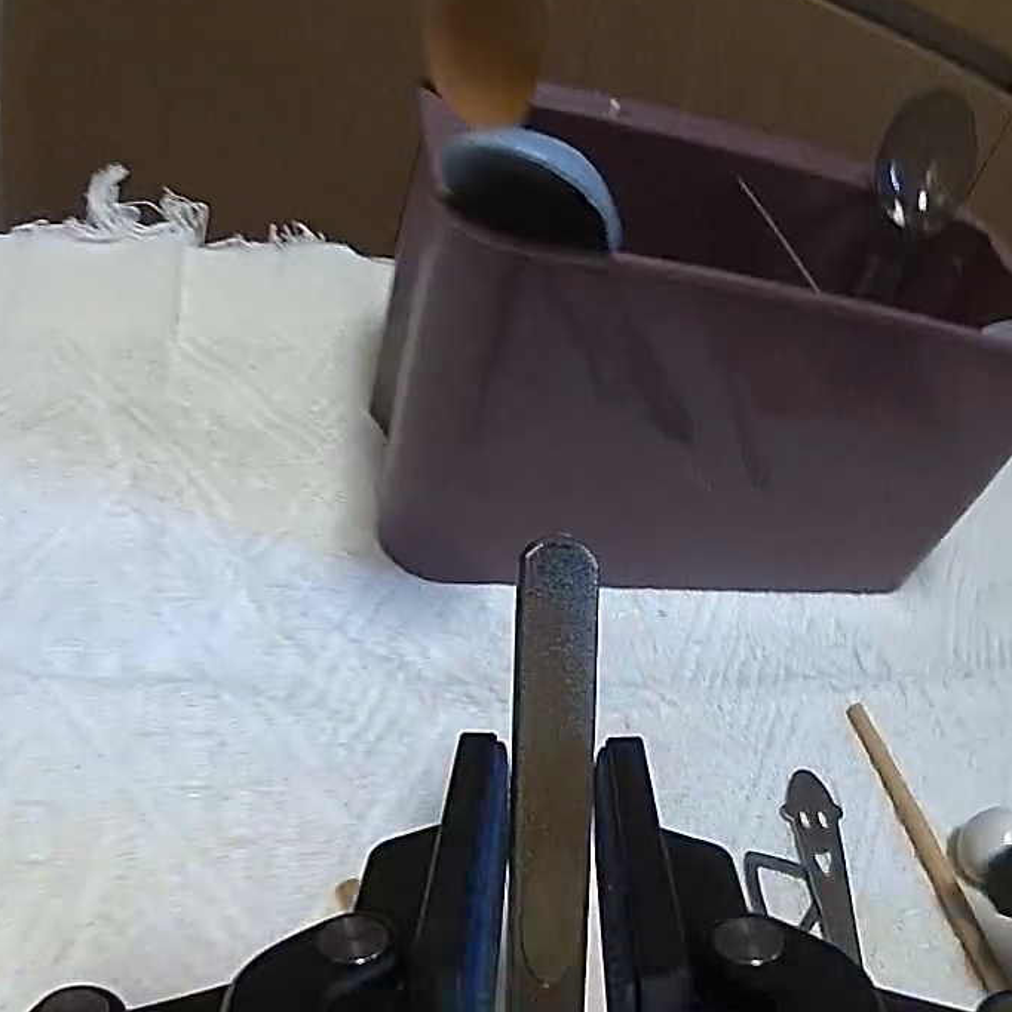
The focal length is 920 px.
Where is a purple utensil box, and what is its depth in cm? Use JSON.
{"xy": [672, 405], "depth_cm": 20.7}
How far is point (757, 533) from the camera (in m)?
0.253
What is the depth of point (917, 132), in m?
0.248
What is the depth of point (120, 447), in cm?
23.8
